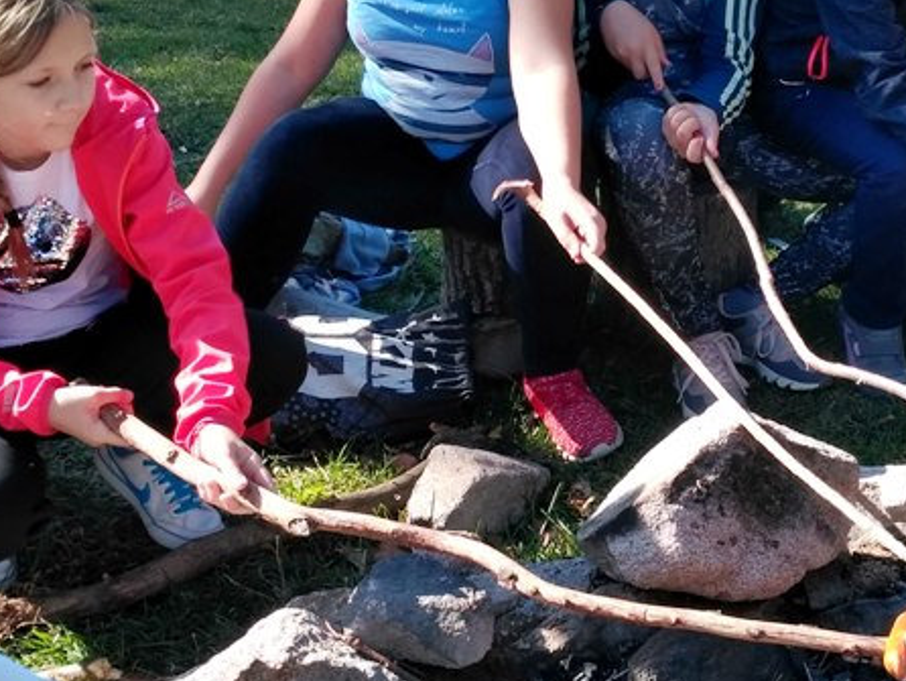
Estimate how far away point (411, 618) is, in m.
2.418
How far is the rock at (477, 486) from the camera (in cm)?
296.1
